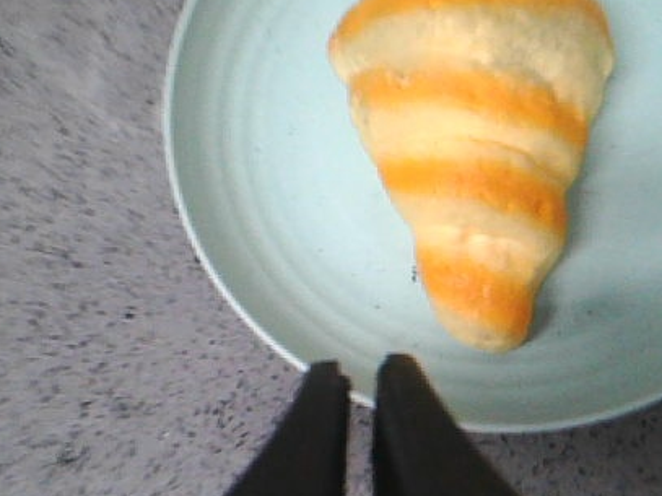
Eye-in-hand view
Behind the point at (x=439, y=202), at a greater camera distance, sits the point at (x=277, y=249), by 3.7 cm.
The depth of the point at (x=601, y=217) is 24.4 cm.
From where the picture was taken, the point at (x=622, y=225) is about 24.2 cm away.
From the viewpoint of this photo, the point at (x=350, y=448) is 24.5 cm away.
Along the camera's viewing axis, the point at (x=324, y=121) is 26.6 cm out.
